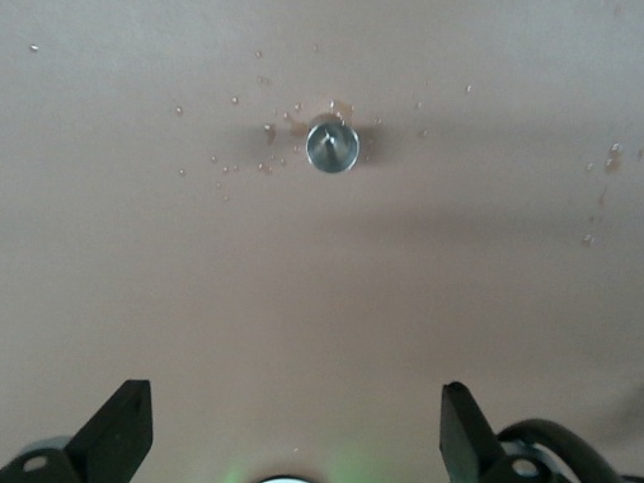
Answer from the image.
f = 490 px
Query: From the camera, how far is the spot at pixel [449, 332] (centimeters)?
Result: About 64.5 cm.
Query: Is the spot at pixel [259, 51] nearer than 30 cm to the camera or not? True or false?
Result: false
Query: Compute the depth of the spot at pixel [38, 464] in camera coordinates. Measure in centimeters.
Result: Estimated at 10.7 cm.
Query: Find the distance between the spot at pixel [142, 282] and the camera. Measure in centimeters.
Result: Around 60.5 cm.
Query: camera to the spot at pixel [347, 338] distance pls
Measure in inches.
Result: I'd estimate 25.3 in.
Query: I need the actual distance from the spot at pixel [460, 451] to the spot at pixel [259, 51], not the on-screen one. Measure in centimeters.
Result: I'd say 47.9 cm.
